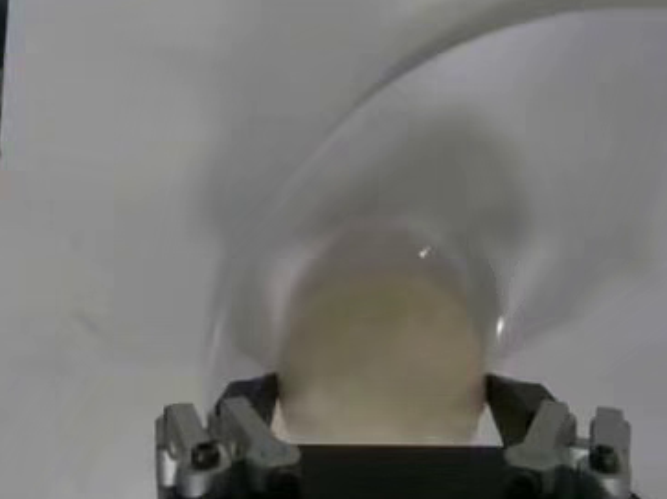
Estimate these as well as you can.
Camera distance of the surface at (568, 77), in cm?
22.0 cm from the camera.
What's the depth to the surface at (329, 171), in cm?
About 22.5 cm from the camera.
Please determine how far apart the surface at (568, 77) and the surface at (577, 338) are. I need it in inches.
approx 4.1 in
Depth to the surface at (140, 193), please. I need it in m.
Close to 0.255 m.
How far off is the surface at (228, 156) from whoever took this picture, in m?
The depth is 0.251 m.
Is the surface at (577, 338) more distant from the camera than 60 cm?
No
